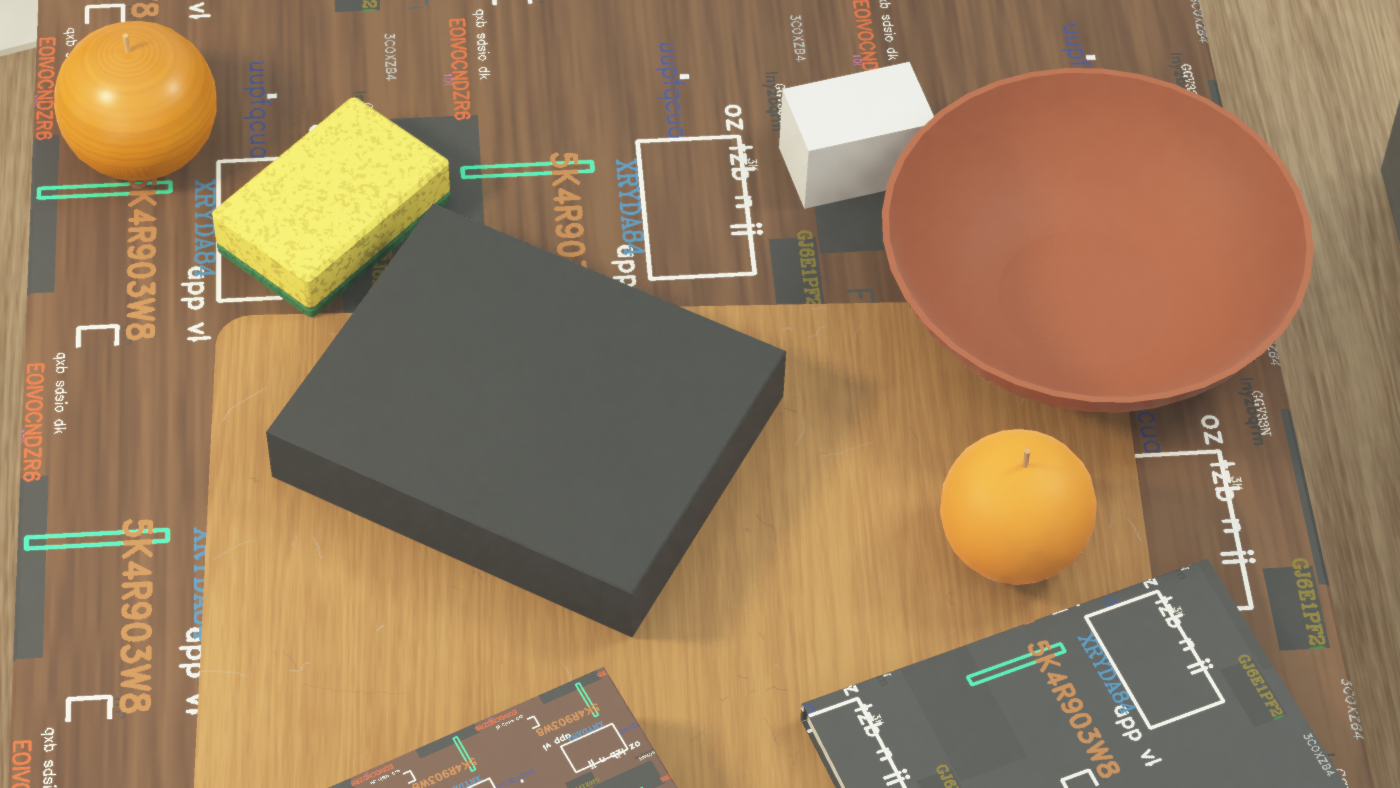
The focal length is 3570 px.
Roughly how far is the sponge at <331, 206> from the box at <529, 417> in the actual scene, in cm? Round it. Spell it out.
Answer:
fifteen centimetres
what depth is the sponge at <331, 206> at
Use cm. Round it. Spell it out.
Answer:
one hundred fifty-nine centimetres
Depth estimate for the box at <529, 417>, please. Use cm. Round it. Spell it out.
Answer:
one hundred fifty-two centimetres
